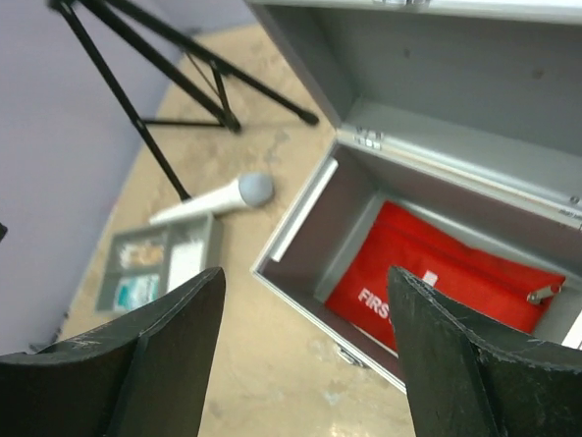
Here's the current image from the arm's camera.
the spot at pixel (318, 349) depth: 0.43 metres
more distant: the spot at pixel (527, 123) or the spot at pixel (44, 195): The spot at pixel (44, 195)
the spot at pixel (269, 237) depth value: 0.53 metres
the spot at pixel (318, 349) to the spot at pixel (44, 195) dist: 0.59 metres
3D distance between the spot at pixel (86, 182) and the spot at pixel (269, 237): 0.46 metres
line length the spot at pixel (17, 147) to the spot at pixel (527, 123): 0.76 metres
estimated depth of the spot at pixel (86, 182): 0.77 metres
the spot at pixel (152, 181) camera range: 0.73 metres
